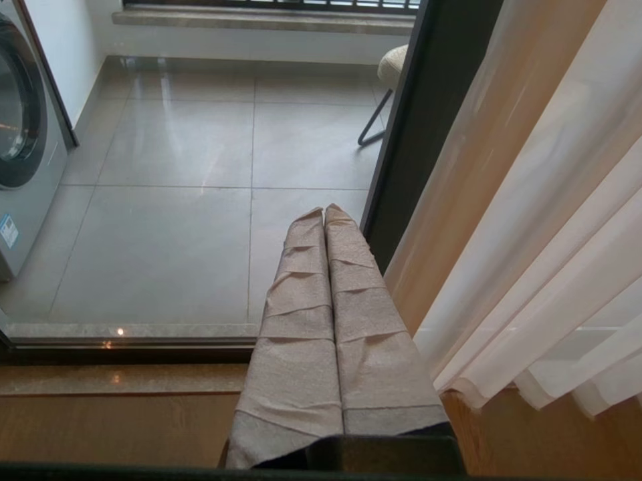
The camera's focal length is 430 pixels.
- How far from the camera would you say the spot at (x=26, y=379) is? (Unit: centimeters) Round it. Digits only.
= 108
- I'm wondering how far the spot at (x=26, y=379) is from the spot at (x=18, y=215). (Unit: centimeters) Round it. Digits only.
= 48
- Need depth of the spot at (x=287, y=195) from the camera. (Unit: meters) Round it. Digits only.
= 1.62
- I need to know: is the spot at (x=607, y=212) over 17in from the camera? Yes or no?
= yes
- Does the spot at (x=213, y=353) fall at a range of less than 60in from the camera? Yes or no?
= yes
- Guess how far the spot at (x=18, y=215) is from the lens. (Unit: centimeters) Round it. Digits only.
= 121
